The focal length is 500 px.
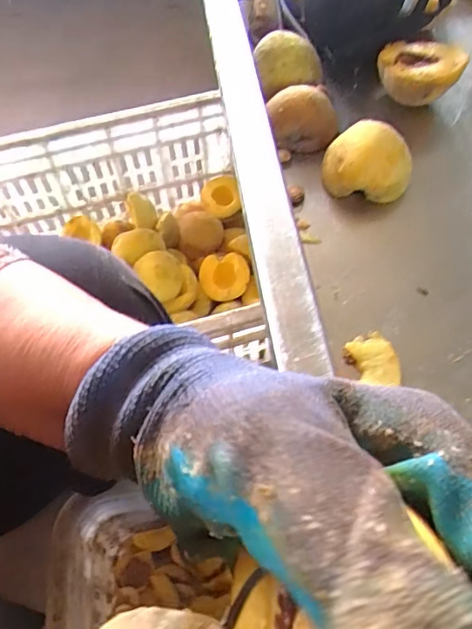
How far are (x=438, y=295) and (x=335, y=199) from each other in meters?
0.105

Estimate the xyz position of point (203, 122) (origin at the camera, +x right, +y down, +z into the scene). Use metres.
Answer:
(-0.044, -0.258, 0.680)

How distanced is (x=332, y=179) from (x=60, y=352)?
25.9 cm

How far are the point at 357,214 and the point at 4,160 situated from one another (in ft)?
1.573

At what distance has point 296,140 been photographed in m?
0.395

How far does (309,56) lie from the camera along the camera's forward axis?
1.375 feet

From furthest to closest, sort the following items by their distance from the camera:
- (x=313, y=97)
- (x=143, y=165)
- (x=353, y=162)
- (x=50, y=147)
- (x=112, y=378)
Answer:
(x=143, y=165) > (x=50, y=147) > (x=313, y=97) > (x=353, y=162) > (x=112, y=378)

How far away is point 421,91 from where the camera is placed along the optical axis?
1.315ft

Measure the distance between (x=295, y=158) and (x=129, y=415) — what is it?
0.300 metres

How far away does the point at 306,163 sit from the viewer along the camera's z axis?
39.5cm

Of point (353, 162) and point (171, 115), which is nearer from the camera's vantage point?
point (353, 162)

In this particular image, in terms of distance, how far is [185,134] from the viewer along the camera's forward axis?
686mm

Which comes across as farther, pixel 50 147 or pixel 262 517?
pixel 50 147

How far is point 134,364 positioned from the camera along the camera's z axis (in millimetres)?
157

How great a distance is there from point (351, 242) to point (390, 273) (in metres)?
0.036

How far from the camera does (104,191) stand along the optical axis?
72.1 centimetres

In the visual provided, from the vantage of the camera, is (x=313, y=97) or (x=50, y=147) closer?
(x=313, y=97)

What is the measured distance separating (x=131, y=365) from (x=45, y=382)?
1.40 inches

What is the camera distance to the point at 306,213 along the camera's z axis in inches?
14.32

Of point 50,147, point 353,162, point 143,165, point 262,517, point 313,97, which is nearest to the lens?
point 262,517

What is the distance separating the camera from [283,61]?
41.4cm

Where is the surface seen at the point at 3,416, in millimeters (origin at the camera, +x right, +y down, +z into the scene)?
(-90, 40, 196)

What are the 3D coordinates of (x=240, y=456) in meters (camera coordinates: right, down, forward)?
(0.001, 0.029, 0.102)
